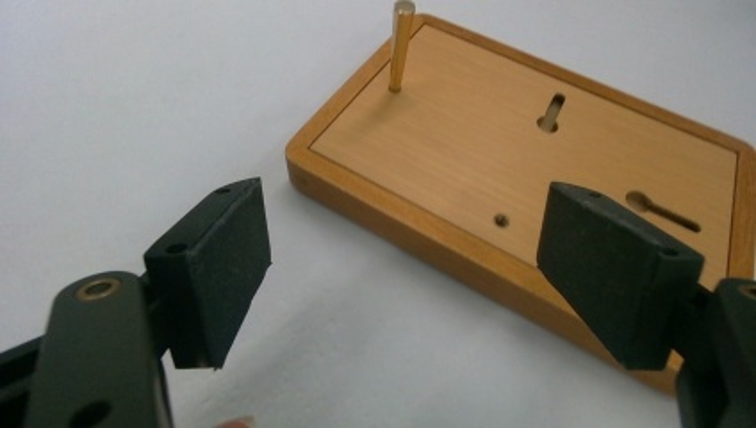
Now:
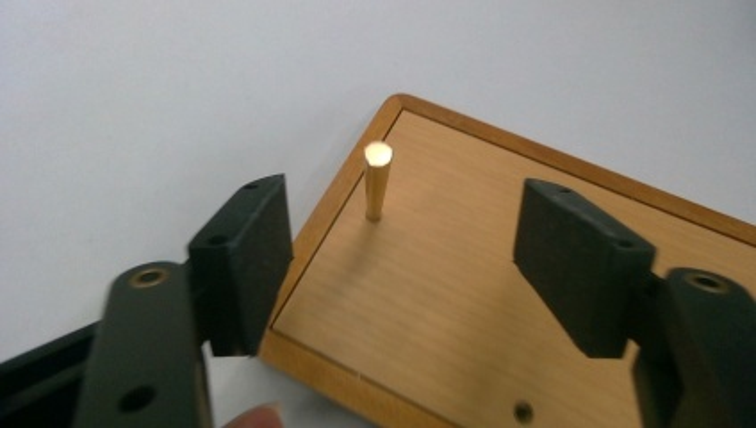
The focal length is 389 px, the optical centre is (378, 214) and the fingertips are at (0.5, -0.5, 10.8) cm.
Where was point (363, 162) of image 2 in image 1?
[389, 54]
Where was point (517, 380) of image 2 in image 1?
[500, 201]
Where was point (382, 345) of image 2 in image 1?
[395, 168]
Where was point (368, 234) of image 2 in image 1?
[389, 100]
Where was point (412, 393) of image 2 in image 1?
[416, 199]
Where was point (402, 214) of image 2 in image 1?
[419, 91]
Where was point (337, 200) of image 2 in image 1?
[367, 76]
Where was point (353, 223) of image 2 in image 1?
[378, 92]
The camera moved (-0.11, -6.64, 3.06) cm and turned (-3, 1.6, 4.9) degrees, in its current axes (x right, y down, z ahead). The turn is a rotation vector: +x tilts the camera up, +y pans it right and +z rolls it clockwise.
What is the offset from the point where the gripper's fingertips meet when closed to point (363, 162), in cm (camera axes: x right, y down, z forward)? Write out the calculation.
Match in image 1: (389, 54)
Lens distortion: small
With the camera's turn undone = (389, 54) rotated by (3, -1.6, -4.9) degrees = (363, 30)
Shift in y = 30 - 162 = -132 px
Pixels from centre = 30 - 214 = -184 px
Depth = (focal length * move down - pixels from centre * move ahead) / shift = (389 * (-6.64) - (-184) * 3.06) / (-132) = (-2582.96 - (-563.04)) / (-132) = -2019.92 / (-132) = 15.3 cm
Right of the camera = (x - centre x) * depth / focal length = (363 - 378) * 15.3 / 389 = -0.6 cm
Down from the camera = (y - centre y) * depth / focal length = (162 - 214) * 15.3 / 389 = -2.0 cm
From the fingertips = (right, down, depth) - fingertips = (-0.6, -2.0, 15.3) - (0.5, -0.5, 10.8) = (-1.1, -1.5, 4.5) cm
Would closing now pinch that exact spot? no
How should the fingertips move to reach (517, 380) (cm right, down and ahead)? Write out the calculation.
Match in image 1: (500, 201)
Lens distortion: small
With the camera's turn undone = (500, 201) rotated by (3, -1.6, -4.9) degrees = (486, 171)
Shift in y = 171 - 380 = -209 px
Pixels from centre = 171 - 214 = -43 px
Depth = (focal length * move down - pixels from centre * move ahead) / shift = (389 * (-6.64) - (-43) * 3.06) / (-209) = (-2582.96 - (-131.58)) / (-209) = -2451.38 / (-209) = 11.7 cm
Right of the camera = (x - centre x) * depth / focal length = (517 - 378) * 11.7 / 389 = 4.2 cm
Down from the camera = (y - centre y) * depth / focal length = (380 - 214) * 11.7 / 389 = 5.0 cm
From the fingertips = (right, down, depth) - fingertips = (4.2, 5.0, 11.7) - (0.5, -0.5, 10.8) = (3.7, 5.5, 0.9) cm
Would closing now pinch that exact spot? no
